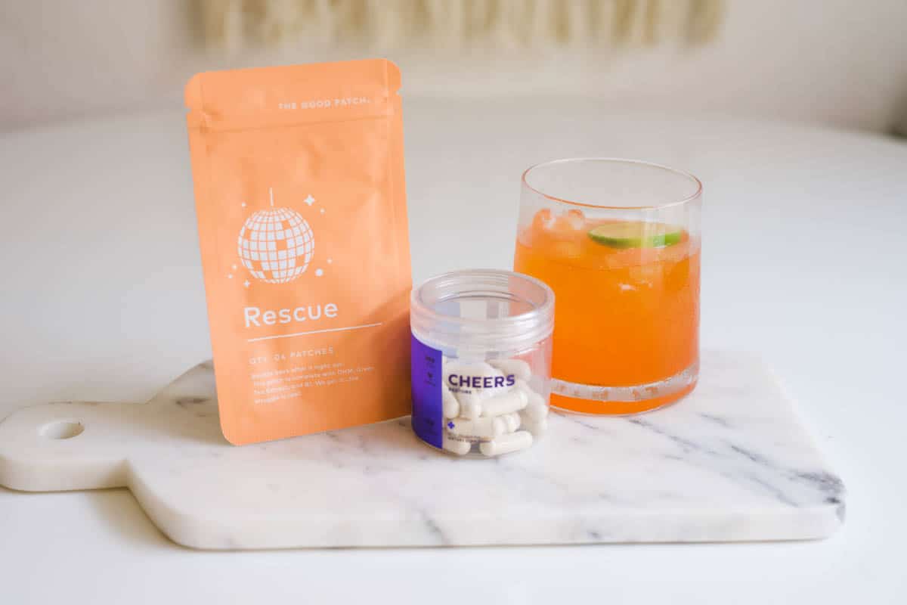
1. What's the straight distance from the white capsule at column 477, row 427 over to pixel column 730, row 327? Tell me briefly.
Approximately 22.7 centimetres.
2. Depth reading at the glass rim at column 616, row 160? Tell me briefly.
Maybe 69.5 centimetres.
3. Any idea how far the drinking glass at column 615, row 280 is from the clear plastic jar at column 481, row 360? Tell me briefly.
roughly 6.9 centimetres
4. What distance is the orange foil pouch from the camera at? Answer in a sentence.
That's 63.5 centimetres.
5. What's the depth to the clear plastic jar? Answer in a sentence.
It's 62.7 centimetres away.
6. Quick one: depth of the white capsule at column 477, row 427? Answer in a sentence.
Its depth is about 62.9 centimetres.
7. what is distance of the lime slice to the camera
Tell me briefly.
64.6 centimetres or so.
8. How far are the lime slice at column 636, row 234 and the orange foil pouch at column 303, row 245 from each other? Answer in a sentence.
My estimate is 14.2 centimetres.
